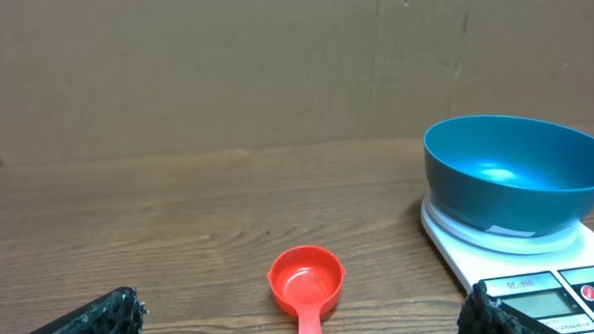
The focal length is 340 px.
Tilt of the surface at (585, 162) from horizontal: 77 degrees
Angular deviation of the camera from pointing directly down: 63 degrees
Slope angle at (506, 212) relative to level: 75 degrees
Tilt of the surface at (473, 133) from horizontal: 74 degrees
